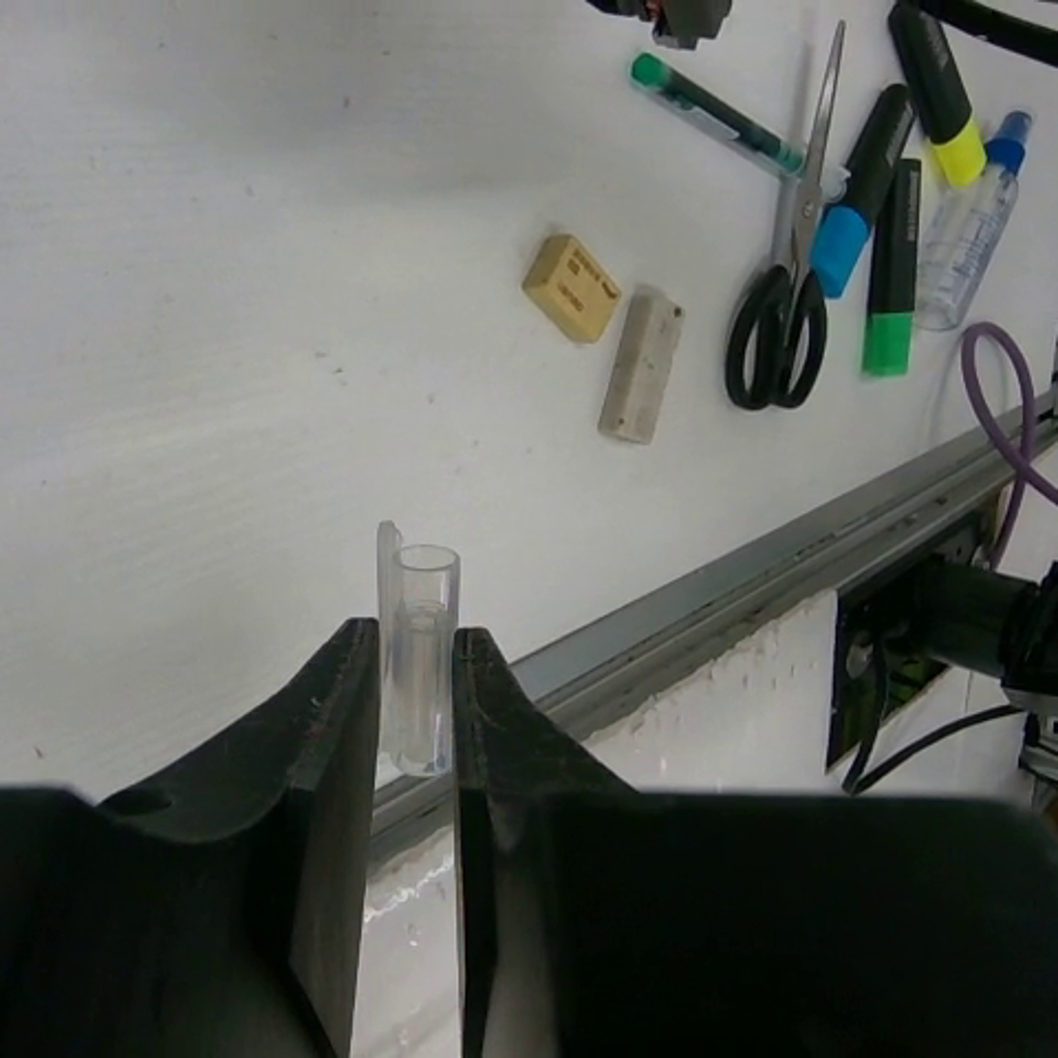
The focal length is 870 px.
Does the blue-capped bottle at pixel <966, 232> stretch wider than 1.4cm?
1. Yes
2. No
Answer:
1. Yes
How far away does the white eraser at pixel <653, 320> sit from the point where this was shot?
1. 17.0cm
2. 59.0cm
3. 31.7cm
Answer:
3. 31.7cm
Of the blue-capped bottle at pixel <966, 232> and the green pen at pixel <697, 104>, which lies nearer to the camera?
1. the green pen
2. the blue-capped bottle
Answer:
1. the green pen
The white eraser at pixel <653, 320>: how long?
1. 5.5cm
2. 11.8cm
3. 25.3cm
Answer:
1. 5.5cm
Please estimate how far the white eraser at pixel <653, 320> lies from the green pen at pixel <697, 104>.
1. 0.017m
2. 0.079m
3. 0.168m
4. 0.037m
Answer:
2. 0.079m
